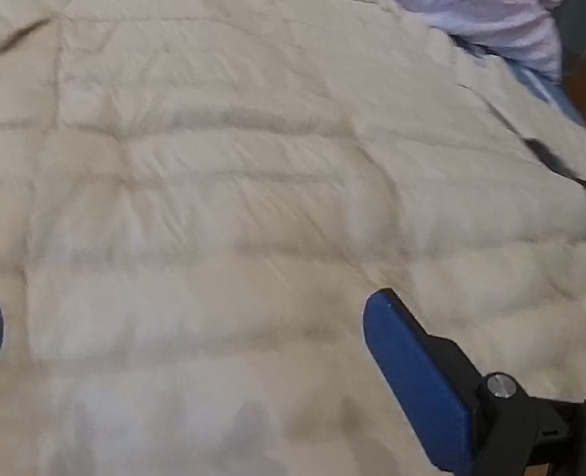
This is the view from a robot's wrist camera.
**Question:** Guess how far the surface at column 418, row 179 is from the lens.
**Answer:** That's 28.1 centimeters.

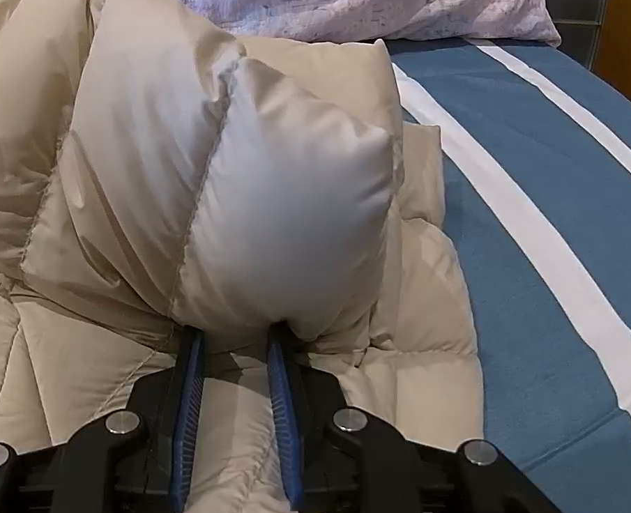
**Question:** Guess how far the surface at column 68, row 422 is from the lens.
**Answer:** That's 8.6 centimeters.

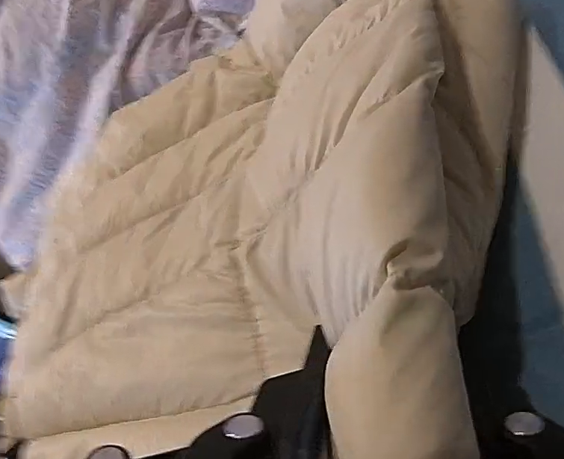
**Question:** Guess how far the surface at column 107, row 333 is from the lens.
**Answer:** That's 20.8 centimeters.

